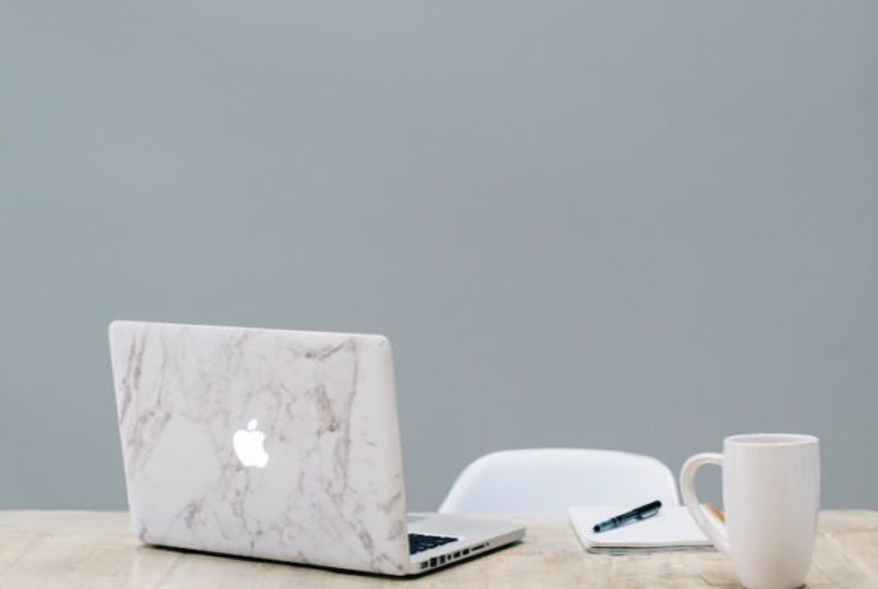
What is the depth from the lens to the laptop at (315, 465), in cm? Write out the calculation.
Edges: (129, 509), (524, 529)
Actual size across the line of sight ≈ 36.0 cm
Apparent size = √((524 - 129)² + (529 - 509)²) = 396 px
Focal length ≈ 2210 px
Distance = focal length · actual size / apparent size = 2210 · 36.0 / 396 = 200.9 cm
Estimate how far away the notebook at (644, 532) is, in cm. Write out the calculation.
Edges: (573, 529), (698, 527)
Actual size across the line of sight ≈ 12.0 cm
Apparent size = √((698 - 573)² + (529 - 527)²) = 125 px
Distance = focal length · actual size / apparent size = 2210 · 12.0 / 125 = 212.2 cm
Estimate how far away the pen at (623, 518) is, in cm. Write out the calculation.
Edges: (592, 531), (662, 505)
Actual size across the line of sight ≈ 7.4 cm
Apparent size = √((662 - 592)² + (531 - 505)²) = 75 px
Distance = focal length · actual size / apparent size = 2210 · 7.4 / 75 = 218.1 cm
